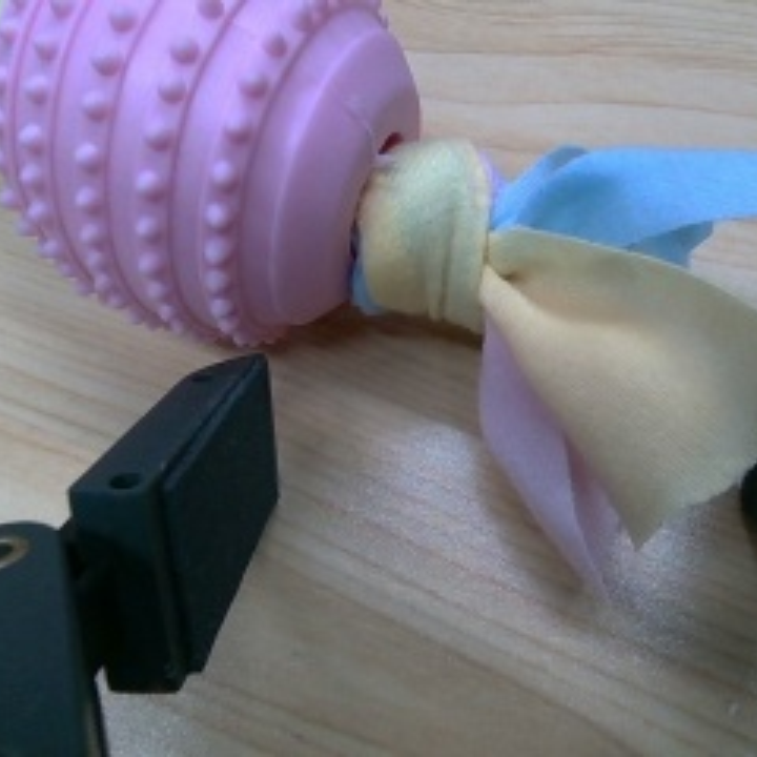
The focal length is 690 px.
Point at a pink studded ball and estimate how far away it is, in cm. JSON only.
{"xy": [197, 118], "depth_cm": 7.3}
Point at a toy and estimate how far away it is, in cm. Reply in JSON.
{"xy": [234, 197], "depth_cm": 7.6}
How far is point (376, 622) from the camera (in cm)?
9.4
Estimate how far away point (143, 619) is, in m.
0.06
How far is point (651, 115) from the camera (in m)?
0.14
